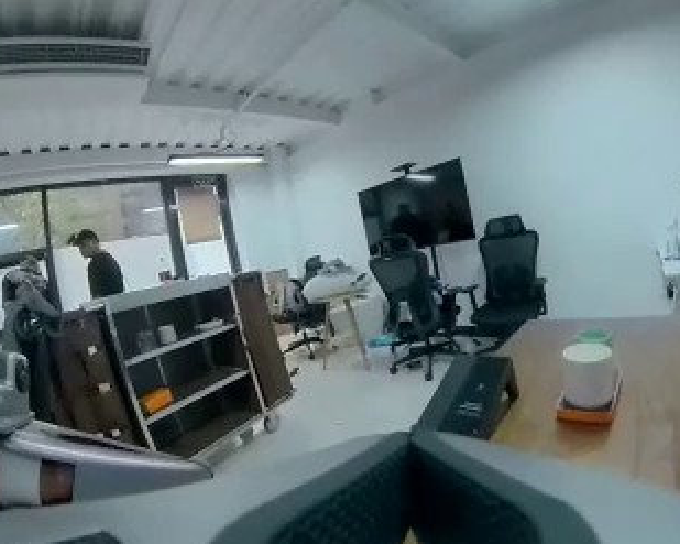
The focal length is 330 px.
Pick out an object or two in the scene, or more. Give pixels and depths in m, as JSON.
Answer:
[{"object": "telephone", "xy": [474, 395], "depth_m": 0.494}]

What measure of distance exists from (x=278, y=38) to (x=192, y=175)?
2.694 m

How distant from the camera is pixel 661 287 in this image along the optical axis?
161.8 cm

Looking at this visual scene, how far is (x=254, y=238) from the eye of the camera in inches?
189.77

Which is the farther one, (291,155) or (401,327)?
(291,155)

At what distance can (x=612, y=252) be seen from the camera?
1864 mm

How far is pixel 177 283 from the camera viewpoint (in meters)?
1.666

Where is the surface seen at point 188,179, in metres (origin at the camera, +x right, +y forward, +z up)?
(-2.124, 4.448, 1.263)

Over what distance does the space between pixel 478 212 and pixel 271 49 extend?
2.226 meters

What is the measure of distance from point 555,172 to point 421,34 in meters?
1.495

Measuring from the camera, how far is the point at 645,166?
1.590 m

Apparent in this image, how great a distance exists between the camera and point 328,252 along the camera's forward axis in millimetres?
4315

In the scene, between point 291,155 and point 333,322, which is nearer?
point 333,322

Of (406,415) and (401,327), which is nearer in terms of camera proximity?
(406,415)

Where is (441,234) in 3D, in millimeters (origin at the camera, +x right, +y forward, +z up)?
(844, 2669, 320)

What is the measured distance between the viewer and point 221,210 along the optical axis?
468.9cm

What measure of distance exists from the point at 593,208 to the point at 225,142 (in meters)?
4.267

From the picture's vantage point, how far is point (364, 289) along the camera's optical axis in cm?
289.9
